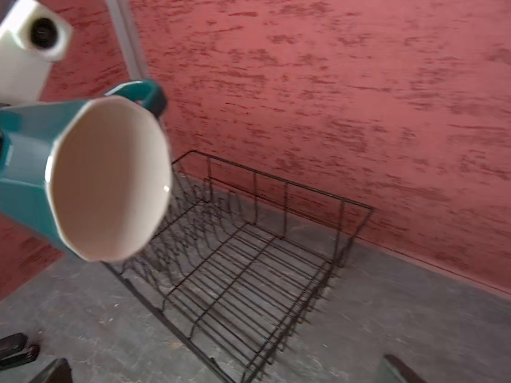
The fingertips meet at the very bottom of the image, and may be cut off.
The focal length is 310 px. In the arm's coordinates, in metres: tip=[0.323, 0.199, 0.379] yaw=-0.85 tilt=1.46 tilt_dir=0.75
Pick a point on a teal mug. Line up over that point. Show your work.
Teal mug: pixel (72, 152)
Spot straight below the gripper: below the picture
Offset right in the picture ≈ -0.061 m
Offset up in the picture ≈ 0.078 m
Picture right, in the arm's axes = (cos(yaw), sin(yaw)) = (cos(-0.85), sin(-0.85)) = (0.660, -0.751)
Picture up, in the arm's axes = (-sin(yaw), cos(yaw)) = (0.751, 0.660)
Move = offset right × picture right + offset up × picture up = -0.061 × (0.660, -0.751) + 0.078 × (0.751, 0.660) = (0.018, 0.097) m
Target = tip + move = (0.323, 0.199) + (0.018, 0.097) = (0.341, 0.296) m
Distance to move = √(0.018² + 0.097²) = 0.099 m
Lined up before the move (within 0.02 m)? 0.099 ≥ 0.02, so no
